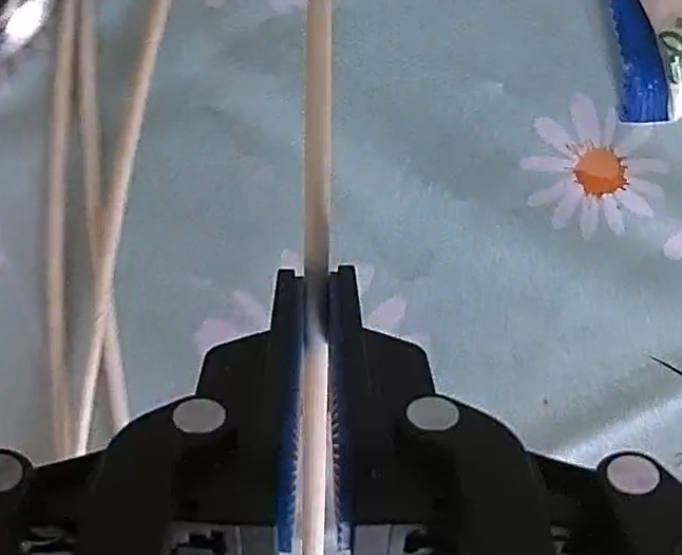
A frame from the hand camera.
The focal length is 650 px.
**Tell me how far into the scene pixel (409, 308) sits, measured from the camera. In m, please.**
Its depth is about 0.171 meters.

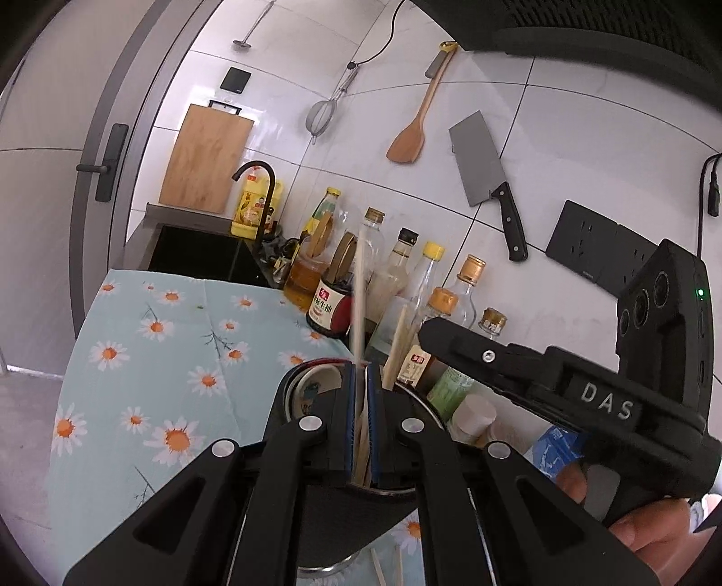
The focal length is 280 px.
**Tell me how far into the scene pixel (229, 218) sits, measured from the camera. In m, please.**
Its depth is about 0.919 meters.

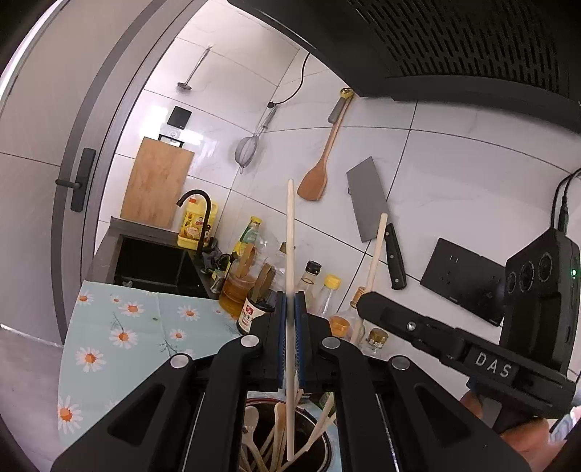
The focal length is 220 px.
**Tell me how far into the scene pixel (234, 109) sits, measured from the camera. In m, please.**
Its depth is about 0.897 meters.

